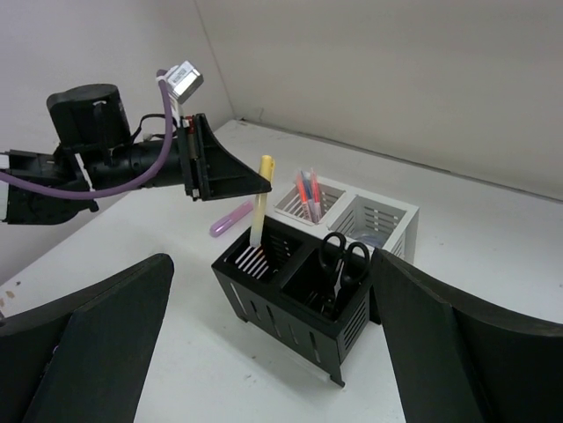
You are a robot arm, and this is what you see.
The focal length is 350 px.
From the camera's point of view, which is nearer: the black-handled scissors located at (341, 257) or the pink highlighter located at (230, 218)? It looks like the black-handled scissors is nearer.
Given point (69, 109) and point (218, 105), return the one closer to the camera. That would be point (69, 109).
How far back from the lens is point (28, 280)? (in centimetres) Looks like 67.8 centimetres.
Give me the depth of point (381, 374). (in centimetres) Approximately 43.4 centimetres.
